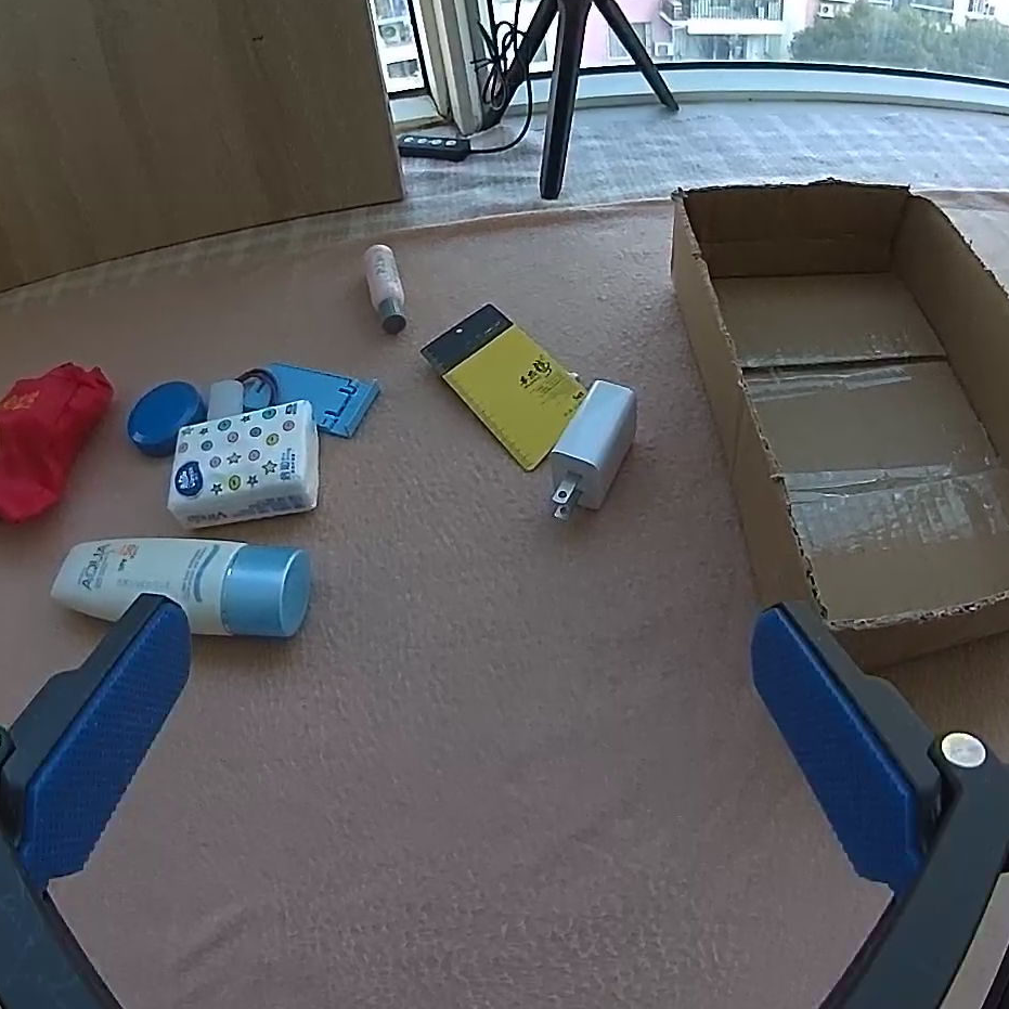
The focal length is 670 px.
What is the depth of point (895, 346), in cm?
33.0
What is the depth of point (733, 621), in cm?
25.5
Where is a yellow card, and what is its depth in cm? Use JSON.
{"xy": [516, 387], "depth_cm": 34.6}
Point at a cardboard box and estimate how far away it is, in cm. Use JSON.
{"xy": [919, 470], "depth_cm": 27.8}
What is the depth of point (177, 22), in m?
0.408
